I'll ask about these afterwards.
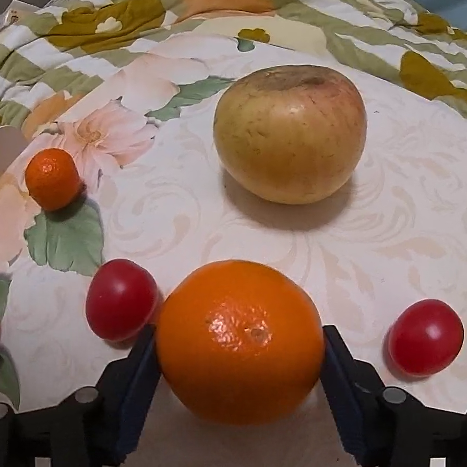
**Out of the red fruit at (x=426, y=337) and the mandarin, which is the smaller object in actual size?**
red fruit

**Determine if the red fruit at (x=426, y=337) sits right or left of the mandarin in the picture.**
right

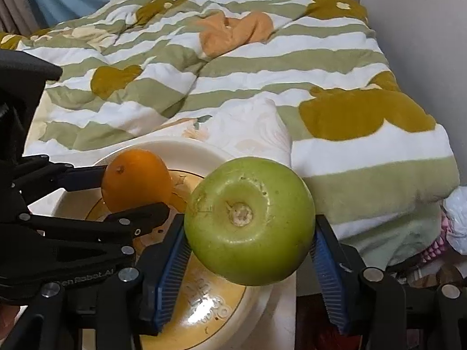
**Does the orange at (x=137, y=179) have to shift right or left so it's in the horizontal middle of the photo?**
right

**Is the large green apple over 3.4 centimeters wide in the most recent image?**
yes

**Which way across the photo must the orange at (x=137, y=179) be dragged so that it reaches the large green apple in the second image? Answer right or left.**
right

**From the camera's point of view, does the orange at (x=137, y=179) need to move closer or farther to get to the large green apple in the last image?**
closer

